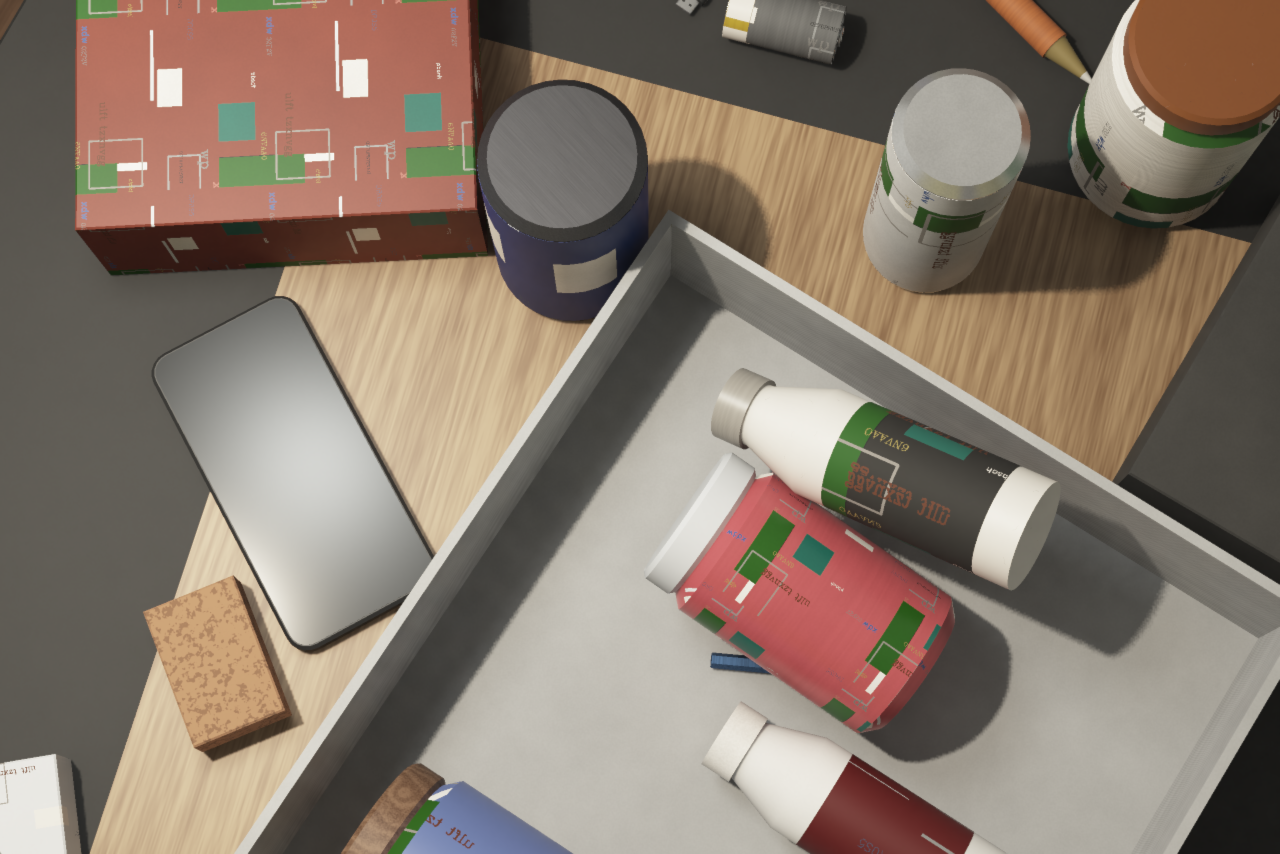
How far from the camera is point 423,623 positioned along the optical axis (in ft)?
3.12

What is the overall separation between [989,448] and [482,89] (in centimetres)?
27.6

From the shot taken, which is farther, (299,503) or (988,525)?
(299,503)

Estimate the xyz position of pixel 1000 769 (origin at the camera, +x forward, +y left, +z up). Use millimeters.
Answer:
(964, -149, -141)

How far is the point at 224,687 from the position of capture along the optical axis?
956 millimetres

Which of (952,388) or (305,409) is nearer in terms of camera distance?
(952,388)

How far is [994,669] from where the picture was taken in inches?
38.32

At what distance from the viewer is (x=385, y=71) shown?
968 millimetres

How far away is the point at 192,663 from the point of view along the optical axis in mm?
958

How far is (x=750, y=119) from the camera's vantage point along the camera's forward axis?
103.1 centimetres

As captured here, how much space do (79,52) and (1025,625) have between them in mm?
460

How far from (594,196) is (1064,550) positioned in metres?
0.26

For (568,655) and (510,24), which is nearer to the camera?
(568,655)

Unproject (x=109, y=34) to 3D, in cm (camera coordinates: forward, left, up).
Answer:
(97.2, 22.0, 16.3)

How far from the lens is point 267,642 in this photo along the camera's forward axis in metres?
0.98

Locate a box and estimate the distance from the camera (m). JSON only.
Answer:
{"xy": [217, 664], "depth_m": 0.958}

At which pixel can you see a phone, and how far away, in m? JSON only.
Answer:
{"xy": [293, 472], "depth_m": 0.989}

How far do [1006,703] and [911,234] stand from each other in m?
0.20

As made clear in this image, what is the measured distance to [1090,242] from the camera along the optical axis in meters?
1.02
